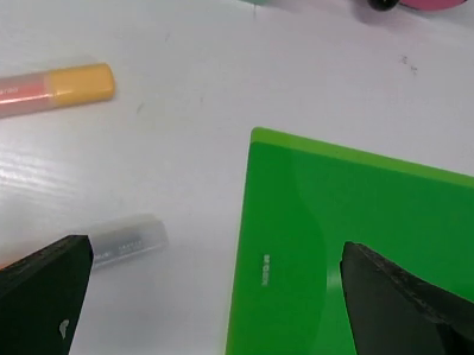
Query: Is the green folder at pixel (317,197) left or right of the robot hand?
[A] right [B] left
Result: A
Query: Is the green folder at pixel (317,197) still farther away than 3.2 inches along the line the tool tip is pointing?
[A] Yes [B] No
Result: A
